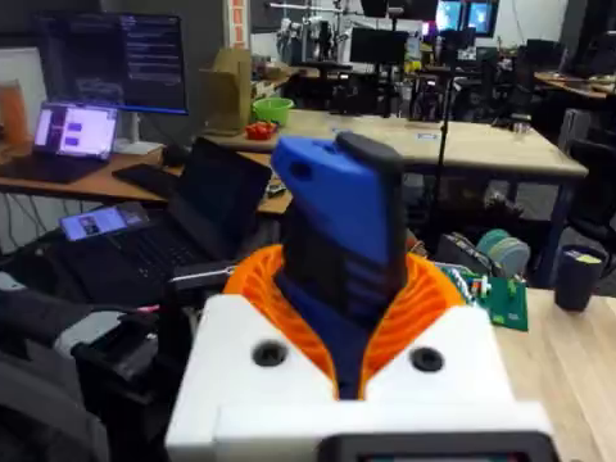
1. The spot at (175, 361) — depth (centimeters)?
Roughly 31.5 cm from the viewpoint.
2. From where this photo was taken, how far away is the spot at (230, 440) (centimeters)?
Estimated at 7.4 cm.
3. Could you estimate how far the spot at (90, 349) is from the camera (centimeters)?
About 35.6 cm from the camera.
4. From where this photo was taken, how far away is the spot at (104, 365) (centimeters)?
Somewhere near 34.3 cm.
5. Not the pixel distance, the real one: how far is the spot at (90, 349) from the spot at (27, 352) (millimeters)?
It comes to 82 mm.
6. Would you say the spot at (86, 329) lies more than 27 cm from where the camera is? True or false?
true
